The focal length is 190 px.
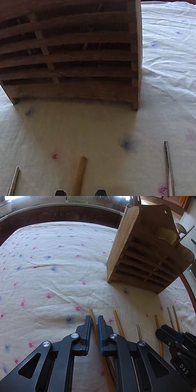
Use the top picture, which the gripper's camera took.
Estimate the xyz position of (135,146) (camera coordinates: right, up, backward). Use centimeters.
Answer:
(3.0, -3.7, -14.3)

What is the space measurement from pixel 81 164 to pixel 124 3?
11.7 cm

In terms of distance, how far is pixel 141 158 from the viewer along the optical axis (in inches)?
5.32

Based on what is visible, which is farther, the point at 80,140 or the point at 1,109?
the point at 1,109

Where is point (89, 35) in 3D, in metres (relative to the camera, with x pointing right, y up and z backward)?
(-0.005, 0.046, -0.135)

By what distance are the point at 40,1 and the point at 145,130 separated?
128 mm

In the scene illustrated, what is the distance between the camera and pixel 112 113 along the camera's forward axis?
173 millimetres

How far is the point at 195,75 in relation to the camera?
204 millimetres

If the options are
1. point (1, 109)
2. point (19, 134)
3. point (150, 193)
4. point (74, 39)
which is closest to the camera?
point (150, 193)

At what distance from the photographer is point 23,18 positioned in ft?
0.44

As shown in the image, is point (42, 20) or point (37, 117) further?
point (37, 117)

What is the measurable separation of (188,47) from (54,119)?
0.701ft

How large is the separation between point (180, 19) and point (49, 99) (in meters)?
0.31

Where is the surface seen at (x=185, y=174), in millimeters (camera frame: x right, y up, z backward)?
(64, -51, -120)

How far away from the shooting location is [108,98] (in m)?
0.17

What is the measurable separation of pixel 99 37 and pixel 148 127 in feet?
0.27

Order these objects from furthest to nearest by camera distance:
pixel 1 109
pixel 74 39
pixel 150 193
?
pixel 1 109 → pixel 74 39 → pixel 150 193

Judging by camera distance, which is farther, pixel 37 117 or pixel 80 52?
pixel 37 117

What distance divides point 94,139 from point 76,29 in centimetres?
8.7

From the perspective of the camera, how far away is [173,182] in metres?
0.12

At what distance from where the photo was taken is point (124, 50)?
139 millimetres

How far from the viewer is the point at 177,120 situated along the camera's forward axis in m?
0.16

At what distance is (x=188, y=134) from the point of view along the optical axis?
0.15 m
